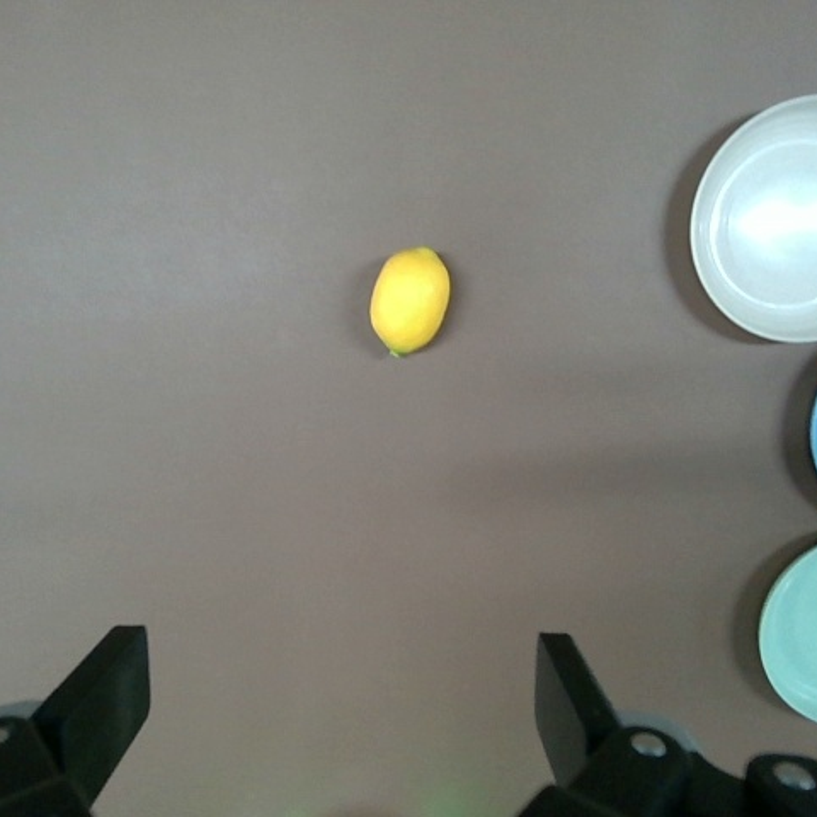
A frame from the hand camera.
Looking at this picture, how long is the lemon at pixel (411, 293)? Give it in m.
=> Estimated 0.090 m.
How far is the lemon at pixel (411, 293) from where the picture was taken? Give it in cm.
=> It's about 52.4 cm away.
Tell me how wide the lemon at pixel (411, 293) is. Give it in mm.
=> Approximately 59 mm.
